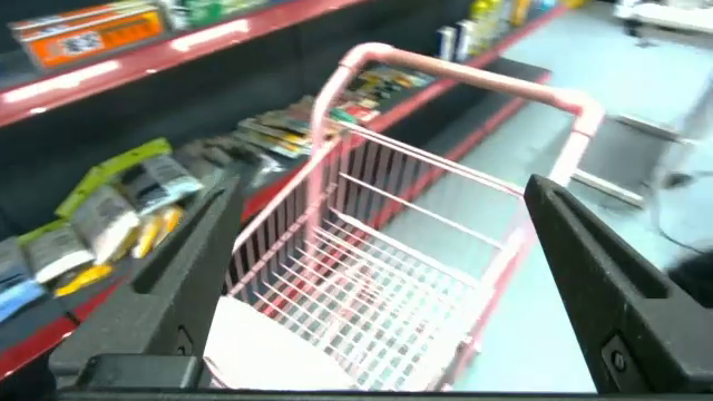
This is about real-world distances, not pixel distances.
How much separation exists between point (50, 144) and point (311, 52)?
78.2 centimetres

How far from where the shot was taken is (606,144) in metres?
1.914

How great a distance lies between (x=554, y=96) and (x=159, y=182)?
812mm

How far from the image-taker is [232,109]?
3.666ft

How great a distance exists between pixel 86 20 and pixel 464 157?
1574 mm

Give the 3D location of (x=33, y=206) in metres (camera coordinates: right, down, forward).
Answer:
(-0.773, 0.017, 0.859)

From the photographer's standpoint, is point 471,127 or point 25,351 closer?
point 25,351

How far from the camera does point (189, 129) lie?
41.22 inches

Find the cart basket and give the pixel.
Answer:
[368,267]

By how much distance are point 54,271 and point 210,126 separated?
0.537 metres

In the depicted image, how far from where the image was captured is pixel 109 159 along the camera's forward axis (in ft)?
3.017

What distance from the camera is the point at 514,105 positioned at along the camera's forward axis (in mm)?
2047

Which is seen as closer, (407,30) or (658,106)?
(407,30)

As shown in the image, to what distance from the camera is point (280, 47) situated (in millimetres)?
1141

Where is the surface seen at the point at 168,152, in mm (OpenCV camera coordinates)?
(-491, -125, 943)

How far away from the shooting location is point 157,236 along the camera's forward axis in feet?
2.685

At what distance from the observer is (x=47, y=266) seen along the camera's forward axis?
0.752 meters

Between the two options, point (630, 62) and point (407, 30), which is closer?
point (407, 30)
